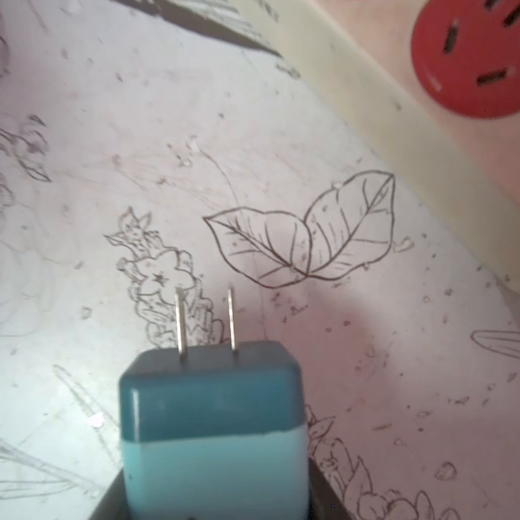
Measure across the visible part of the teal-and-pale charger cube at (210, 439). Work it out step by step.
Physical size: about 4.0 cm
Edges: (121, 445), (307, 433)
Size in pixels = sqrt((307 - 121)^2 + (445 - 433)^2) = 186 px
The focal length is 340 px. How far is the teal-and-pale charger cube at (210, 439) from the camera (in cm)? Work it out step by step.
Distance = focal length * physical size / size in pixels = 340 * 4.0 / 186 = 7.3 cm
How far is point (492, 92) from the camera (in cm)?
8.5
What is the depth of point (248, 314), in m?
0.120
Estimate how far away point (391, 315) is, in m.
0.115
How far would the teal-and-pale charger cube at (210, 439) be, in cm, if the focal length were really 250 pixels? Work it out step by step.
Distance = focal length * physical size / size in pixels = 250 * 4.0 / 186 = 5.4 cm
